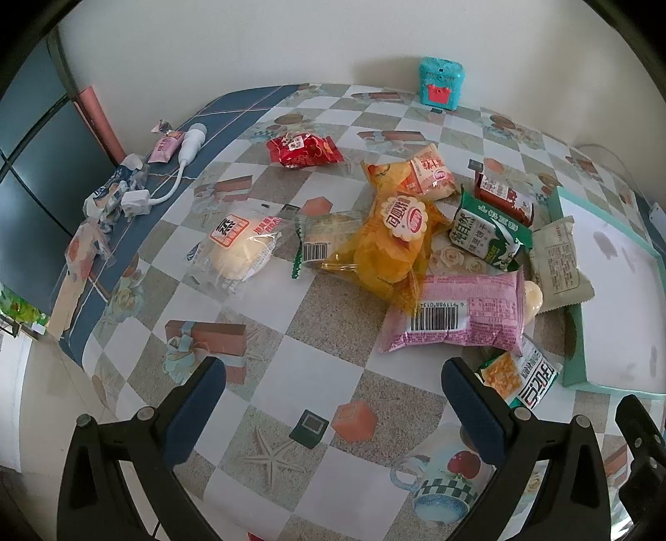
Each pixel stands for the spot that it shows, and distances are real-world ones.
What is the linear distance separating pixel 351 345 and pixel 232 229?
13.0 centimetres

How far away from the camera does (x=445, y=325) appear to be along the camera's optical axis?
0.492 feet

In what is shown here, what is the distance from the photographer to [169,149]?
0.358 metres

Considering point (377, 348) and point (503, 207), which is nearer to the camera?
point (377, 348)

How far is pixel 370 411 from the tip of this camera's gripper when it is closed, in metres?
0.066

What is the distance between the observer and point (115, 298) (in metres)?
0.237

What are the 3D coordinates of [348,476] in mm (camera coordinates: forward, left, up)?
(138, -11, -129)

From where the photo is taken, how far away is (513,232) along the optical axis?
167 mm

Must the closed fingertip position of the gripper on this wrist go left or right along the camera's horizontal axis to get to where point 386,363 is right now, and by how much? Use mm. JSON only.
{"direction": "right", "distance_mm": 39}

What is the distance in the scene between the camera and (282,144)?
10.43 inches

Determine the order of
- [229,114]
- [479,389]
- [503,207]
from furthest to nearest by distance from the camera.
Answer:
[229,114] > [503,207] > [479,389]

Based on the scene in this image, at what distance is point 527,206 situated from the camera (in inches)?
7.74

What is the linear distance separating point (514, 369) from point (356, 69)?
22.85 inches

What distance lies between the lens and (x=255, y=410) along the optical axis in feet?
0.550

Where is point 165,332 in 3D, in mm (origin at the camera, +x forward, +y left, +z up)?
(207, 161, -45)

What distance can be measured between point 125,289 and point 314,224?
250 millimetres

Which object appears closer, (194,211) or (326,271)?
(326,271)

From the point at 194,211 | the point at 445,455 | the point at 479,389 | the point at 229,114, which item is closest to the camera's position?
the point at 479,389

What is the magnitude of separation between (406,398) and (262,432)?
4.20 inches

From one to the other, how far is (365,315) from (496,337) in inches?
3.89

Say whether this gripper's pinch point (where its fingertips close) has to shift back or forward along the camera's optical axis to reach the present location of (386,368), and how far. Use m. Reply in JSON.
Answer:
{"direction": "forward", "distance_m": 0.044}

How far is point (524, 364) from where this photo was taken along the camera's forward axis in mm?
133

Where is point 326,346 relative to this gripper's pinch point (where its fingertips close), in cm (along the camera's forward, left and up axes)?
(5.7, 0.4, -1.0)

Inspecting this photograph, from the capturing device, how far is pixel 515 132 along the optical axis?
30.6 centimetres

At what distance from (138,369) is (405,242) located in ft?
0.876

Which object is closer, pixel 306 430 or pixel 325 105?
pixel 306 430

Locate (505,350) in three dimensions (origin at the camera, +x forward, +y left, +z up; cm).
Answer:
(14.2, -11.9, -4.4)
